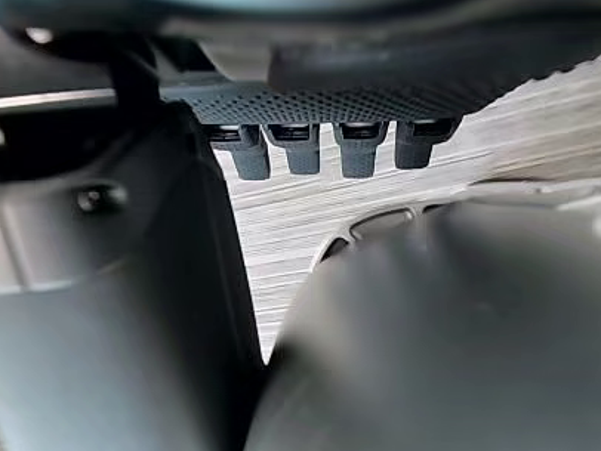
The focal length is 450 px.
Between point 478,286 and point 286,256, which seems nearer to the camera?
point 478,286

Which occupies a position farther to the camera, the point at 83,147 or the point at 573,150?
the point at 573,150

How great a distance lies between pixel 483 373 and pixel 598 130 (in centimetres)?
60.1

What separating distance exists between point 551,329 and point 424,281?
0.079ft

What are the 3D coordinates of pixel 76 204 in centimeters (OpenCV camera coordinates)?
(-2.3, -0.2, 4.7)

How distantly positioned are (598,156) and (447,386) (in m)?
0.61

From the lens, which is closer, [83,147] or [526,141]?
[83,147]

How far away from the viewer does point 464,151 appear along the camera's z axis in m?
0.60

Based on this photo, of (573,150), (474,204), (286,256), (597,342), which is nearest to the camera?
(597,342)

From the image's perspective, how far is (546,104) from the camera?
1.817ft

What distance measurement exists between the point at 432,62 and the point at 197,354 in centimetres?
4.7

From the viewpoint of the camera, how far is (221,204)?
7.0cm

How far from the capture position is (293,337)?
0.08 metres

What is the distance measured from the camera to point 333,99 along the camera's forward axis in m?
0.07

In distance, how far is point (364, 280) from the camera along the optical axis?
91 millimetres

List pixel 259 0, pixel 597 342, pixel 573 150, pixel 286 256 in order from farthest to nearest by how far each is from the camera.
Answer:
pixel 286 256, pixel 573 150, pixel 597 342, pixel 259 0

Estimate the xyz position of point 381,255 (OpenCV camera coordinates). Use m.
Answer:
(0.018, 0.007, 0.101)

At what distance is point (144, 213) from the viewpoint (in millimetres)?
53

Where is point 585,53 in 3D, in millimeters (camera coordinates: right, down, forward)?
(36, -22, 55)

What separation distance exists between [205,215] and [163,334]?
0.058 ft

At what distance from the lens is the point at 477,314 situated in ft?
0.24

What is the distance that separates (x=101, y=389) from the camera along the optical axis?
5.1 centimetres
